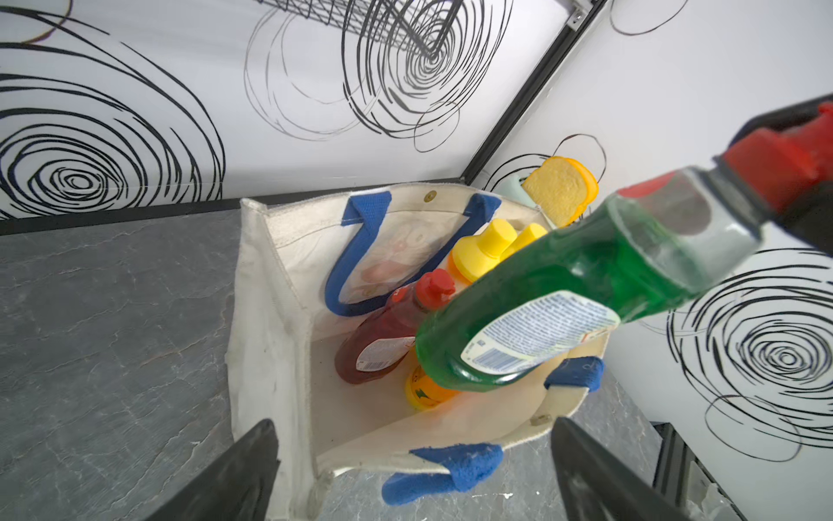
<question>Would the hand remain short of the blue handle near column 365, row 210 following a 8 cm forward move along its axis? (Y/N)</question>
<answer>Y</answer>
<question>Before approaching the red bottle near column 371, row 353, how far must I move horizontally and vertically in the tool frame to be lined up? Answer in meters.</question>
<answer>Move 0.044 m left and 0.132 m down.</answer>
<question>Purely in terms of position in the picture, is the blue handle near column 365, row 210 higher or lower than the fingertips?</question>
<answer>The blue handle near column 365, row 210 is higher in the picture.</answer>
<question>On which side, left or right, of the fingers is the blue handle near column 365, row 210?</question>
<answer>Left, no doubt.</answer>
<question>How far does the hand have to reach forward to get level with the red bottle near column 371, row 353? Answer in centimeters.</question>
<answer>I'd say 17.4 cm.</answer>
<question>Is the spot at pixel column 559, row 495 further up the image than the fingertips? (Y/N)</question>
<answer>N.</answer>
